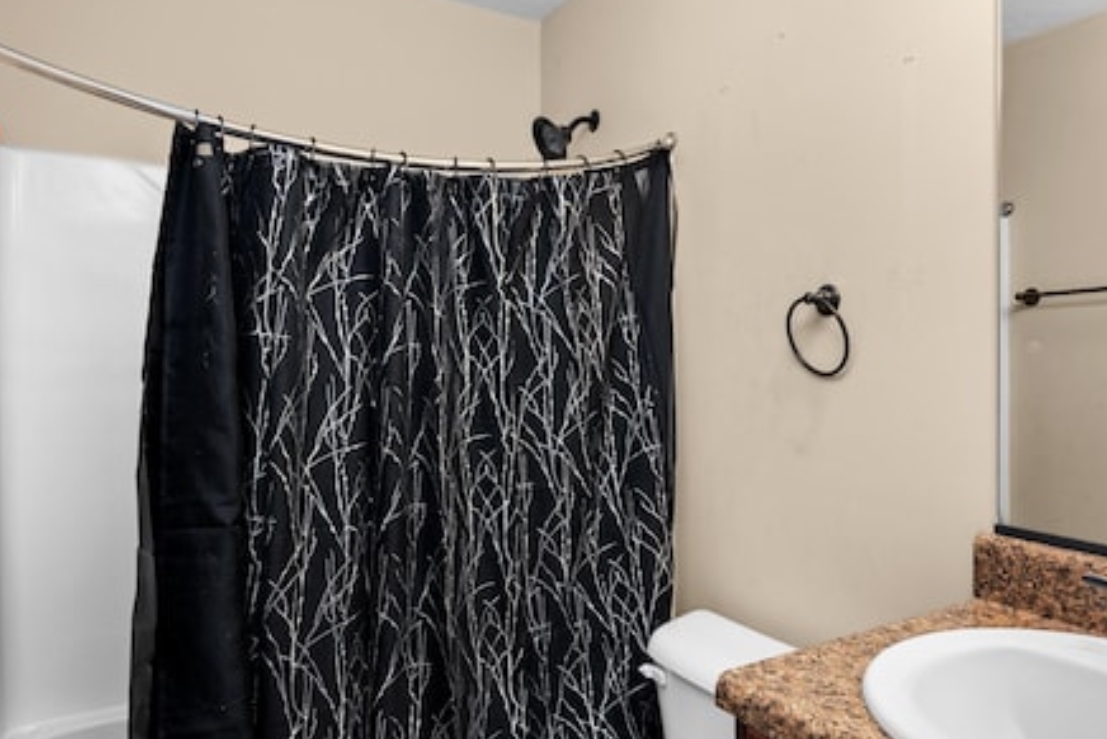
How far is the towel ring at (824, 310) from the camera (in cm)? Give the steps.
Endpoints: (822, 284), (823, 380)
Real size ≈ 19.4 cm
Size in pixels = √((823 − 822)² + (380 − 284)²) = 96 px
Focal length ≈ 770 px
Distance from the camera = focal length × real size / size in pixels = 770 × 19.4 / 96 = 155.6 cm
